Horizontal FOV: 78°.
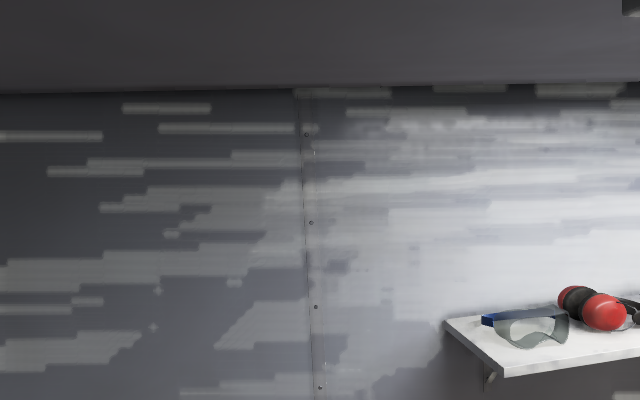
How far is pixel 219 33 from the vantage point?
1.589 ft

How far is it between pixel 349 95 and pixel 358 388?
703mm

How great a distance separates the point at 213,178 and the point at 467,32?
570 millimetres

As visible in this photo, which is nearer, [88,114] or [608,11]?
[608,11]

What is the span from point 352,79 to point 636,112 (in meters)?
0.795

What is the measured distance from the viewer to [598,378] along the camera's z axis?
1088 millimetres

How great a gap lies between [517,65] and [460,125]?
8.36 inches

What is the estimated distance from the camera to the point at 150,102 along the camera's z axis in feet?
2.697

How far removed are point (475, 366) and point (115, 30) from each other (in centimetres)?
105.5

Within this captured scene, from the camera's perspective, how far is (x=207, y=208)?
33.93 inches

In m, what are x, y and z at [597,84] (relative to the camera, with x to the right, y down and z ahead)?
(0.708, -0.295, 1.004)

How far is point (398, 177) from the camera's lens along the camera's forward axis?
93.3 cm

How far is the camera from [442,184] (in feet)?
3.130

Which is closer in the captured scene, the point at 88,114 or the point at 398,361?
the point at 88,114

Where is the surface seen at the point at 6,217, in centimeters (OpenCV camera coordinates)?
(-63.3, 3.5, 79.4)

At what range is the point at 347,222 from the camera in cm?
92.1

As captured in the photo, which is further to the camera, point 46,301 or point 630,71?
point 630,71

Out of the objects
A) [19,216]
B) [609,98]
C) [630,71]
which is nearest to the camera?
[19,216]

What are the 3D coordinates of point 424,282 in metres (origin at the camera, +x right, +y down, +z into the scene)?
(0.257, 0.203, 0.969)

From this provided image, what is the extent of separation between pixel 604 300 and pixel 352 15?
83.2 centimetres

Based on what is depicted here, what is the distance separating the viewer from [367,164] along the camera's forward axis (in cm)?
91.6

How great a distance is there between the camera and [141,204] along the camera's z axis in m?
0.837

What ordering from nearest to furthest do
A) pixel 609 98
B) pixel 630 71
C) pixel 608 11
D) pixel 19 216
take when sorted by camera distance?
pixel 608 11
pixel 19 216
pixel 630 71
pixel 609 98
